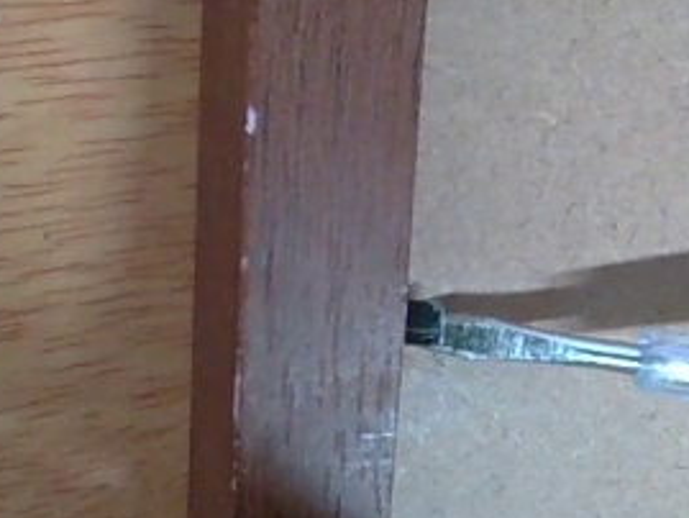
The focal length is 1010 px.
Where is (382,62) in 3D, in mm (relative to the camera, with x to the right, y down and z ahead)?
(3, -16, 83)

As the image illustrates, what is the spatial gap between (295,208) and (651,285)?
0.047 m

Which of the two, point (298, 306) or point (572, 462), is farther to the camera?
point (572, 462)

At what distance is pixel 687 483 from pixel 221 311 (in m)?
0.064

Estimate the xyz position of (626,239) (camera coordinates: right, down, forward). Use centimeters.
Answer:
(3.0, -0.2, 10.8)

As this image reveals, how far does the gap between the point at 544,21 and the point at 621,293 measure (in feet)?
0.100

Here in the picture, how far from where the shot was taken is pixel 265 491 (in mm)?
85

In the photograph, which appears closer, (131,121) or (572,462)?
(131,121)

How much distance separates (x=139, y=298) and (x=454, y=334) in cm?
3.2

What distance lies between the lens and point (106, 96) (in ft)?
0.287

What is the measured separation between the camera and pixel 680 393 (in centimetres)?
11.4

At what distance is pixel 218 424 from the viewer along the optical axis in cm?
8.7

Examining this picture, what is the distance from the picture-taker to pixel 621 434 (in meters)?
0.113

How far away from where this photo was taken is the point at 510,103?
10.0cm

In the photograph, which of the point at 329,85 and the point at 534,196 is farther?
the point at 534,196

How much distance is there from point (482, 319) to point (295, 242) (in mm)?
28

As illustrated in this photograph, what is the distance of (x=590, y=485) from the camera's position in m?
0.113

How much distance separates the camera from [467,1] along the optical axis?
9.6 cm

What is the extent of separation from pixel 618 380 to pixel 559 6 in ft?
0.134

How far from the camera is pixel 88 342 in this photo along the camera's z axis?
0.091 m

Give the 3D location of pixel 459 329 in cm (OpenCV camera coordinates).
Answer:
(1.2, 0.7, 10.2)
